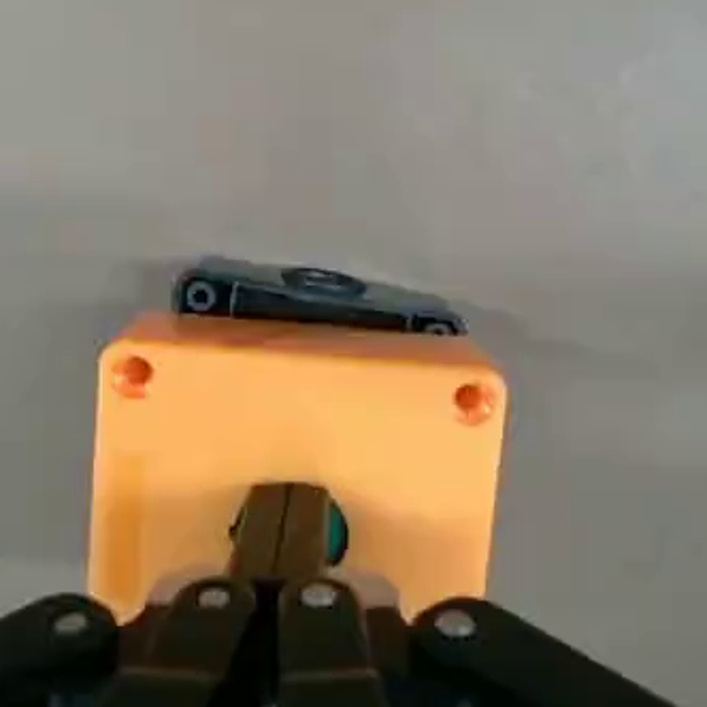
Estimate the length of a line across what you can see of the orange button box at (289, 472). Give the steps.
Actual span: about 7.6 cm
Opposite edges: (94, 462), (496, 484)
Span in pixels = sqrt((496 - 94)^2 + (484 - 462)^2) = 403 px
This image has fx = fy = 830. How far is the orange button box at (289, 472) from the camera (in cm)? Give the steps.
Distance = focal length * actual span / span in pixels = 830 * 7.6 / 403 = 15.7 cm
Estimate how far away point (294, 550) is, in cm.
12.6
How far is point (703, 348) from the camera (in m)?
0.234
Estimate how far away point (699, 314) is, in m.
0.233
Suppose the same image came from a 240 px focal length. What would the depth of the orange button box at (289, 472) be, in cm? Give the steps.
Distance = focal length * actual span / span in pixels = 240 * 7.6 / 403 = 4.5 cm
